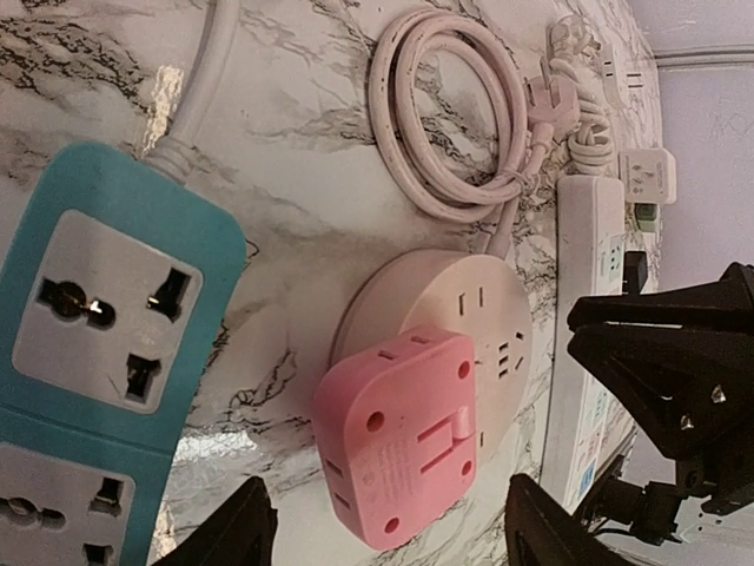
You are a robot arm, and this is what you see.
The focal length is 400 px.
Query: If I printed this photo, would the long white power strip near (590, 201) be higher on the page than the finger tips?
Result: yes
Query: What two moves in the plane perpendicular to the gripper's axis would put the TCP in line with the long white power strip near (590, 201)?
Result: right: 0.133 m / up: 0.044 m
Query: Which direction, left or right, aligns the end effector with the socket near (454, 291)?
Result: right
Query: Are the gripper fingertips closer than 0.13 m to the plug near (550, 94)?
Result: no
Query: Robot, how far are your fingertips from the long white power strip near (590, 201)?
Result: 0.222 m
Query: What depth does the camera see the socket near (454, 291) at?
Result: 0.138 m
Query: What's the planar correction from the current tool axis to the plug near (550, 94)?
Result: right: 0.086 m / up: 0.106 m
